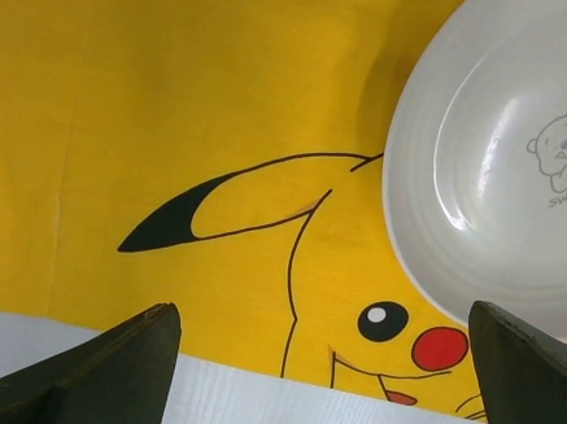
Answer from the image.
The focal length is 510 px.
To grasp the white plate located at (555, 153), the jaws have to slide right.
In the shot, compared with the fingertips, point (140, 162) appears higher.
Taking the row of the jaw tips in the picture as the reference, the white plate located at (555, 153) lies above it.
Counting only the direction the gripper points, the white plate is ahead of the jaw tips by 116 mm.
